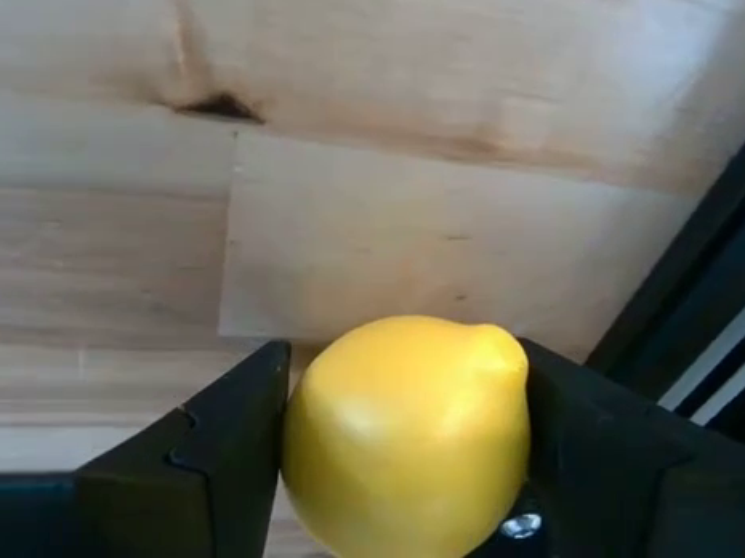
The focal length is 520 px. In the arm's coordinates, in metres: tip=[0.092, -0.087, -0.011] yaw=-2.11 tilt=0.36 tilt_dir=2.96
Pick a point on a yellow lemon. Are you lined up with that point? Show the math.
Yellow lemon: pixel (407, 430)
Going straight down, the gripper lands at: (404, 358)
Offset right in the picture ≈ -0.006 m
Offset up in the picture ≈ 0.015 m, after correcting for the viewing angle (in raw pixels, the point is below the landing spot)
Picture right, in the arm's axes = (cos(yaw), sin(yaw)) = (cos(-2.11), sin(-2.11)) = (-0.513, -0.858)
Picture up, in the arm's axes = (-sin(yaw), cos(yaw)) = (0.858, -0.513)
Move = offset right * picture right + offset up * picture up = -0.006 * (-0.513, -0.858) + 0.015 * (0.858, -0.513) = (0.016, -0.003) m
Target = tip + move = (0.092, -0.087) + (0.016, -0.003) = (0.108, -0.090) m
Distance to move = sqrt(0.016^2 + (-0.003)^2) = 0.016 m
Lined up (within 0.02 m)? 0.016 < 0.02, so yes
